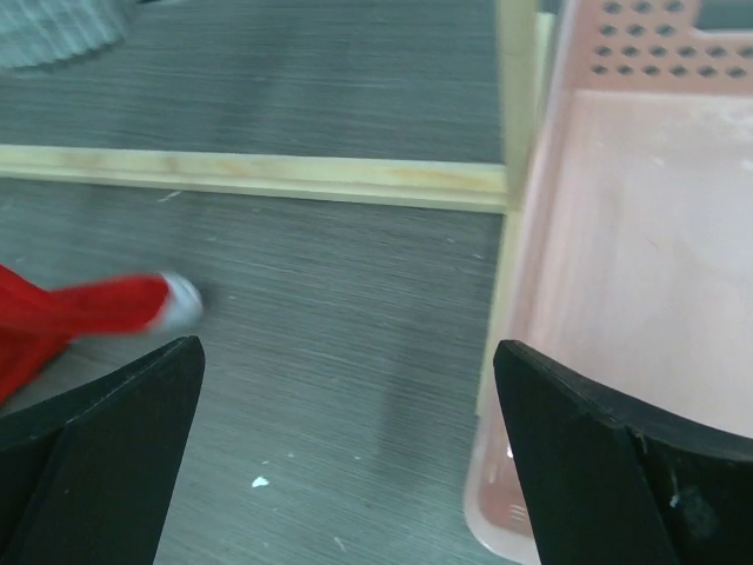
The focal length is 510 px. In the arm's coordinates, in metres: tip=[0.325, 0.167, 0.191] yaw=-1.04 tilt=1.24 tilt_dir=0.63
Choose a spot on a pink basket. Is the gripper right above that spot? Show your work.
Pink basket: pixel (685, 285)
Where the gripper would land: (436, 415)
Offset right in the image ≈ 0.148 m
Offset up in the image ≈ 0.066 m
Image right, in the arm's axes = (cos(yaw), sin(yaw)) = (cos(-1.04), sin(-1.04)) = (0.506, -0.862)
Image up, in the arm's axes = (-sin(yaw), cos(yaw)) = (0.862, 0.506)
Move = offset right × image right + offset up × image up = 0.148 × (0.506, -0.862) + 0.066 × (0.862, 0.506) = (0.132, -0.094) m
Goal = tip + move = (0.325, 0.167) + (0.132, -0.094) = (0.457, 0.073) m
Length of the move = √(0.132² + (-0.094)²) = 0.162 m
Lined up (within 0.02 m)? 0.162 ≥ 0.02, so no
